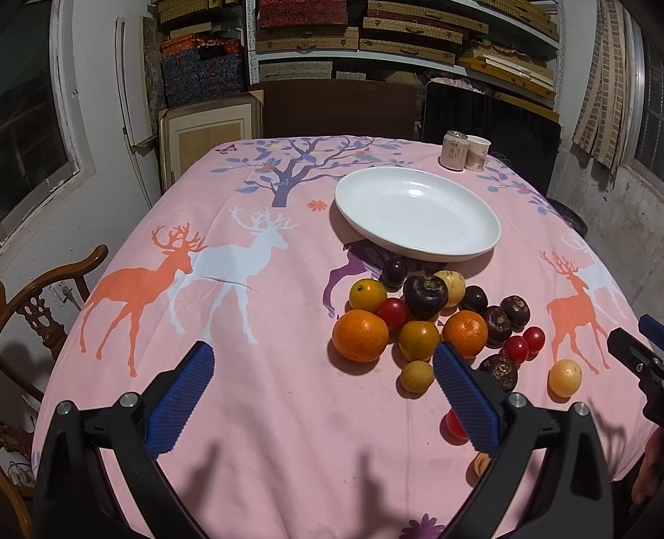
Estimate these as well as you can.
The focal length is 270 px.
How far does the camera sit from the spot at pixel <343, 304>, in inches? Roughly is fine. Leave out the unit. 11
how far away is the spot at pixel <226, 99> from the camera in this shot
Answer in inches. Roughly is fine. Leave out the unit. 45
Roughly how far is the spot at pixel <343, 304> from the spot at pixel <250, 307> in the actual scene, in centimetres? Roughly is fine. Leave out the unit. 10
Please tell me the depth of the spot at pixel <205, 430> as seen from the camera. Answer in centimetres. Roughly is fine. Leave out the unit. 17
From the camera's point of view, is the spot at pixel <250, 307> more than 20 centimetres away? yes
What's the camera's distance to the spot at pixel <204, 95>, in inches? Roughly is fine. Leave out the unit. 48
